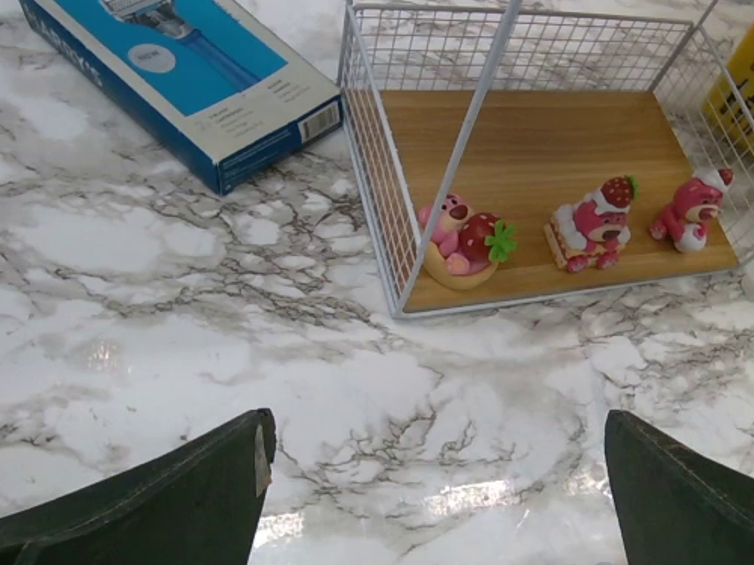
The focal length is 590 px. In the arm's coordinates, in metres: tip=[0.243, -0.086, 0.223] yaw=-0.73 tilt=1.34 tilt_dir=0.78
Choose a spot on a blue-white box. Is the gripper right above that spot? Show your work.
Blue-white box: at (175, 50)
Going straight down, the gripper lands at: (353, 542)
Error right in the image ≈ -0.149 m
Error up in the image ≈ 0.312 m
Image right, in the arm's axes = (cos(yaw), sin(yaw)) = (cos(-0.73), sin(-0.73)) = (0.745, -0.667)
Image up, in the arm's axes = (-sin(yaw), cos(yaw)) = (0.667, 0.745)
Move = error right × image right + error up × image up = -0.149 × (0.745, -0.667) + 0.312 × (0.667, 0.745) = (0.097, 0.332) m
Target = tip + move = (0.243, -0.086) + (0.097, 0.332) = (0.340, 0.246) m
Length of the move = √(0.097² + 0.332²) = 0.346 m
Lined up (within 0.02 m)? 0.346 ≥ 0.02, so no
